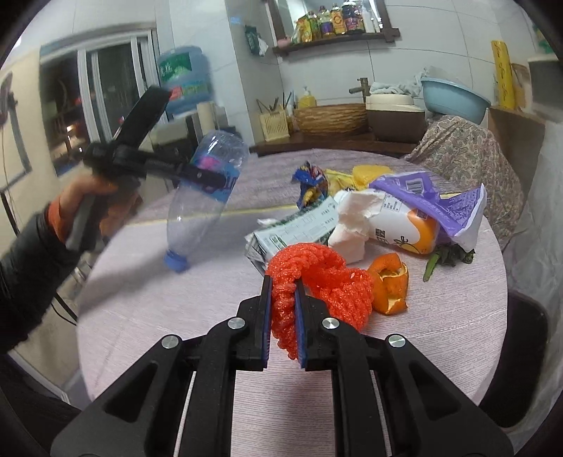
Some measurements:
Estimate the camera's range to the surface at (413, 213). Answer in a sentence.
Answer:
Seen from the camera, the surface at (413, 213) lies at a depth of 0.199 m.
For this image, determine the depth of the surface at (275, 84). Answer in a sentence.
Answer:
By my estimate, the surface at (275, 84) is 1.142 m from the camera.
Quick one: depth of the surface at (203, 200)? Tell me briefly.
Answer:
The scene depth at the surface at (203, 200) is 0.239 m.
Looking at this photo, what's the depth of the surface at (141, 69)? Answer in a sentence.
Answer:
Along the camera's viewing axis, the surface at (141, 69) is 0.842 m out.
For the surface at (285, 383) and the surface at (233, 289), whose distance to the camera is larger? Answer in a sentence.
Answer:
Between the surface at (233, 289) and the surface at (285, 383), the one that lies farther from the camera is the surface at (233, 289).
Estimate the true distance between the surface at (141, 69) and the surface at (203, 200). Answer in a sentence.
Answer:
Taking depth into account, the surface at (141, 69) and the surface at (203, 200) are 1.356 m apart.
